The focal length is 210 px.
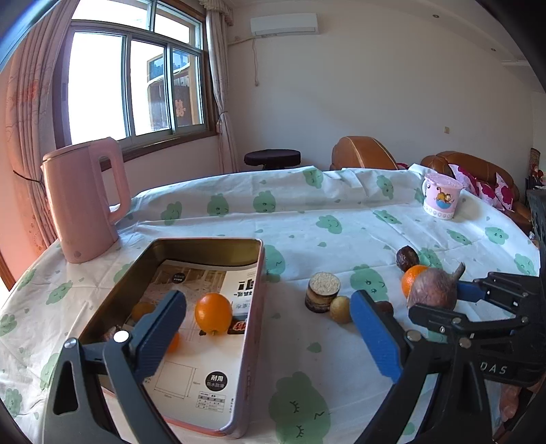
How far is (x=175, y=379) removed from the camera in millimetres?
133

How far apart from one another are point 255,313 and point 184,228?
25.4 cm

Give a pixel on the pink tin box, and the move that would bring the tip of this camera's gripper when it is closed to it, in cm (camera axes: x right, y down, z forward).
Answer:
(254, 307), offset (-1.0, 2.5, 2.9)

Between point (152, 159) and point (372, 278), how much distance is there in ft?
5.124

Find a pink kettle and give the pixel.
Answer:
(82,198)

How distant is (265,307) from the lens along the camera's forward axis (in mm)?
207

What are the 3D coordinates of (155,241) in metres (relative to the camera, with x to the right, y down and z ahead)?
(-0.148, 0.011, 0.249)

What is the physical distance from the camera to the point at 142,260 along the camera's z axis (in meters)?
0.223

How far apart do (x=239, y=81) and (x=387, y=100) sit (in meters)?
1.803

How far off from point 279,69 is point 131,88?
172.5cm

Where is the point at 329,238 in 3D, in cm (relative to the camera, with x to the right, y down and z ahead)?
(9.7, 0.7, 31.5)

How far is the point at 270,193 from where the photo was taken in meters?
0.411

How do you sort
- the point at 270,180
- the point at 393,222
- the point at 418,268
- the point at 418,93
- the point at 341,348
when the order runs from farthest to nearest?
1. the point at 418,93
2. the point at 270,180
3. the point at 393,222
4. the point at 418,268
5. the point at 341,348

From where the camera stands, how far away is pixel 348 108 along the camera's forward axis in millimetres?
1987

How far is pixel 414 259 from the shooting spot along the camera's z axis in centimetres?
22.3

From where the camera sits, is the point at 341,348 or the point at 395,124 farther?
the point at 395,124

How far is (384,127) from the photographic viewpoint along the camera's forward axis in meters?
1.980

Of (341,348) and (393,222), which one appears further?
(393,222)

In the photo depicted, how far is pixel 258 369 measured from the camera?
0.147 m
